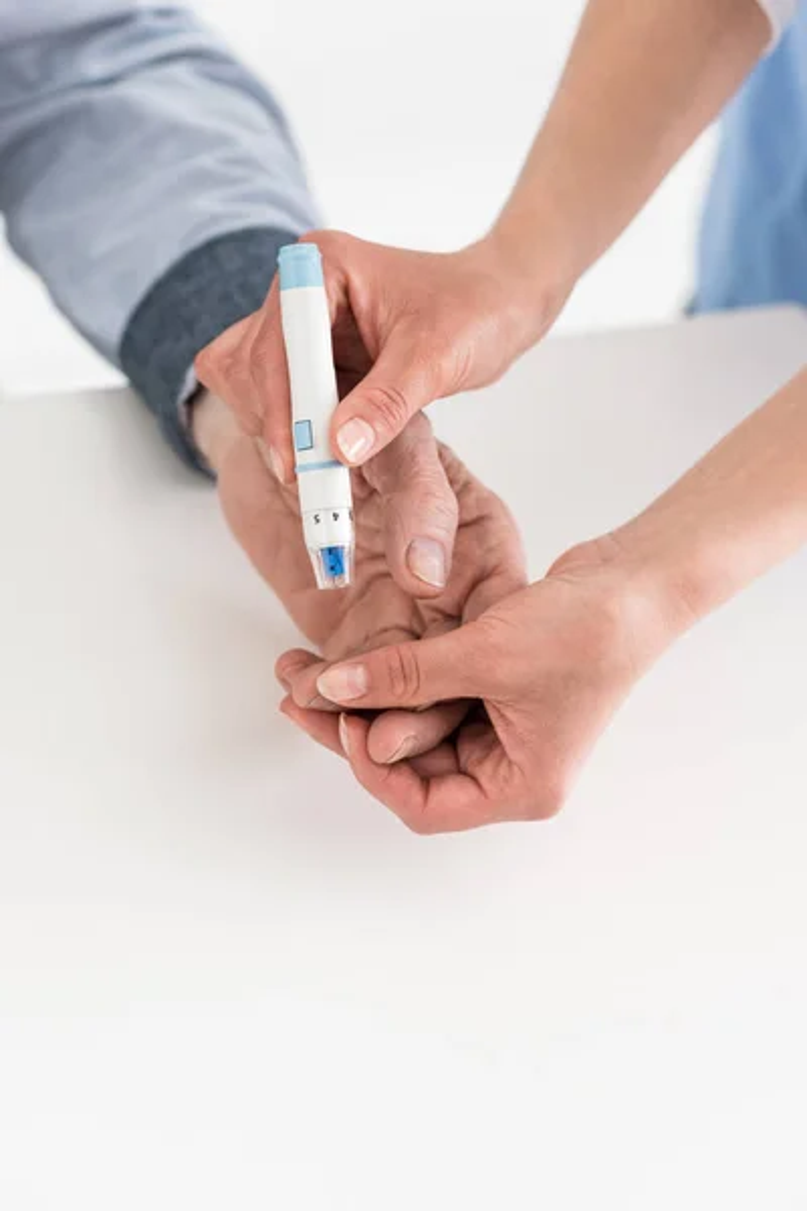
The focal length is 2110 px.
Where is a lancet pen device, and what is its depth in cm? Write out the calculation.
Position in the image: (315, 418)
Edges: (295, 245), (335, 588)
Size in pixels = √((335 − 295)² + (588 − 245)²) = 345 px
Actual size ≈ 11.0 cm
Depth = focal length × actual size / size in pixels = 2110 × 11.0 / 345 = 67.3 cm
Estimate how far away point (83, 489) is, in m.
0.808
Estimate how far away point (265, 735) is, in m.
0.711
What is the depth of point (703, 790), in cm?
69.5
